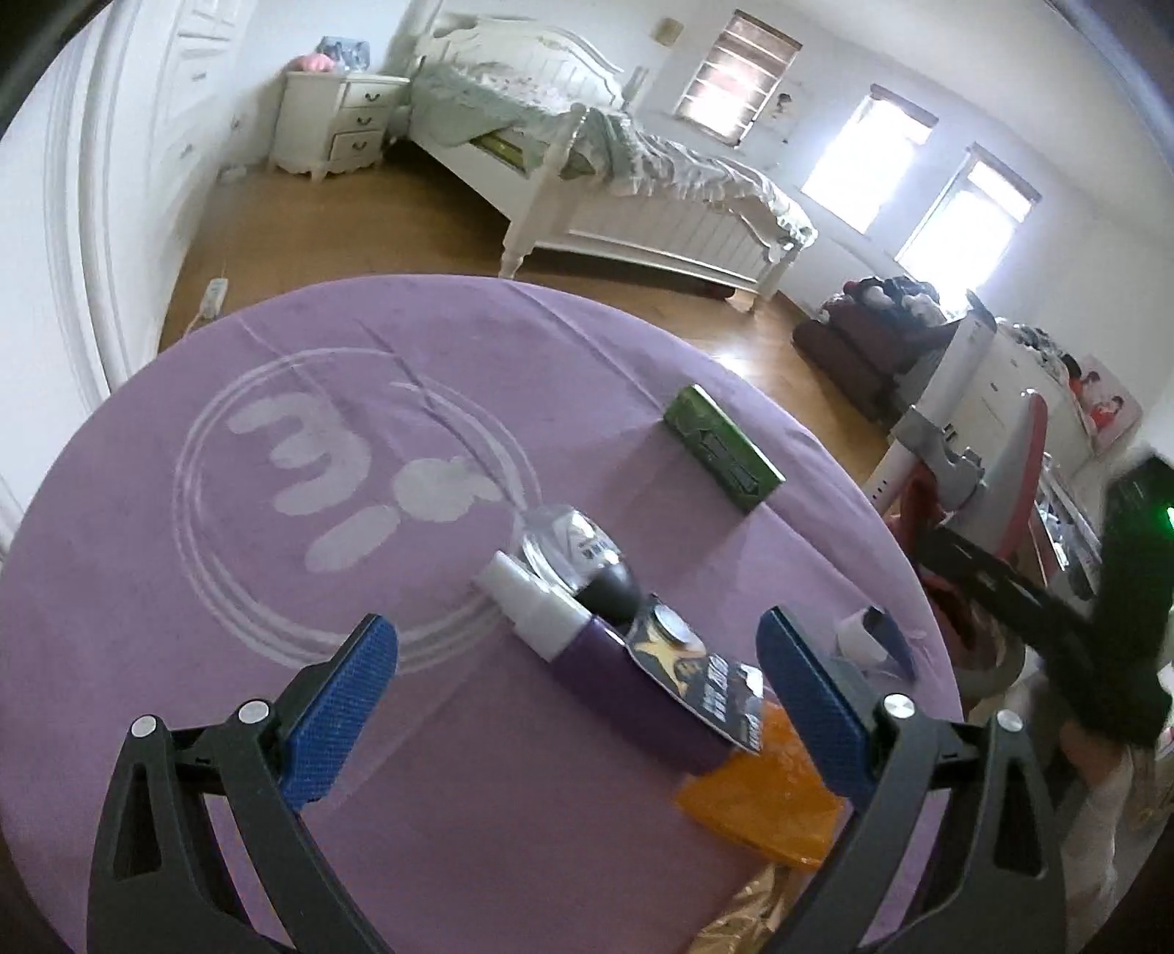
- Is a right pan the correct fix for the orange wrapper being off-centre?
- yes
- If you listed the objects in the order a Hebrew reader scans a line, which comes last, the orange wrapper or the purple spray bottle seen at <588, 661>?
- the purple spray bottle
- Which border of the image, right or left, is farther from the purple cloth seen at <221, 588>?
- right
